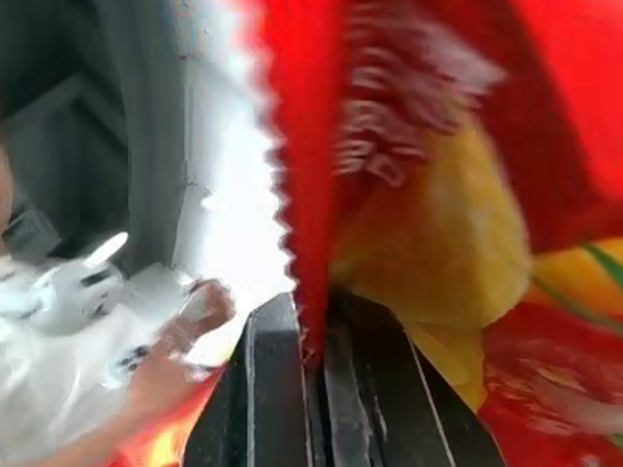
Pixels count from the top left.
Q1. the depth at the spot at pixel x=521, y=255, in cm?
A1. Roughly 8.8 cm from the viewpoint.

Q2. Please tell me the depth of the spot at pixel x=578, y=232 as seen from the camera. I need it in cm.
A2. Close to 8.4 cm.

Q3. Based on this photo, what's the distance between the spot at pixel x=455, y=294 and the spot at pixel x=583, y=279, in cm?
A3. It comes to 1.7 cm.

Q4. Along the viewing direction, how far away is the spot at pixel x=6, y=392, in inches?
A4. Looks like 29.1 in.

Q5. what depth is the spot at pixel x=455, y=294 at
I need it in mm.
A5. Somewhere near 93 mm.

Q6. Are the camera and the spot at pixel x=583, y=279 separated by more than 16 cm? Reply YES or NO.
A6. NO.

